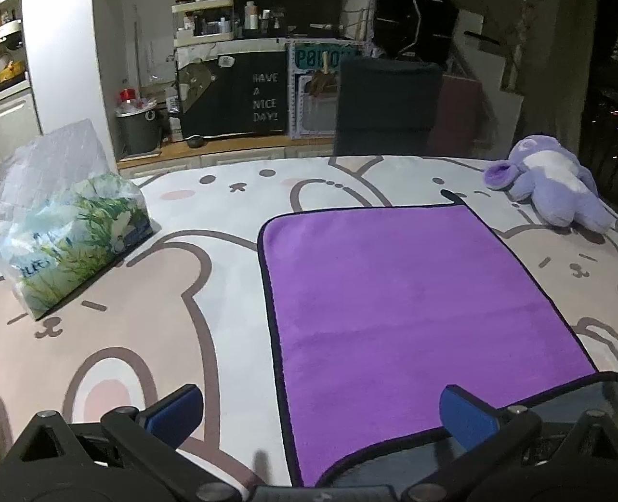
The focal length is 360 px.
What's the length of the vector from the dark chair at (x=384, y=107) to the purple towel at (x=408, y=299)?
approximately 102.2 cm

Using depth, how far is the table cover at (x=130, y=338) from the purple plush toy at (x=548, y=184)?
approximately 58.2 cm

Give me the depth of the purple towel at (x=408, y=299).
approximately 32.6 cm

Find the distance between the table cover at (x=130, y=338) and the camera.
approximately 28.5 cm

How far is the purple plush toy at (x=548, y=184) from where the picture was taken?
approximately 45.9 cm

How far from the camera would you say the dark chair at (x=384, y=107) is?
approximately 116.9 cm

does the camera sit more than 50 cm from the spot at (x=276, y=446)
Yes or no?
no

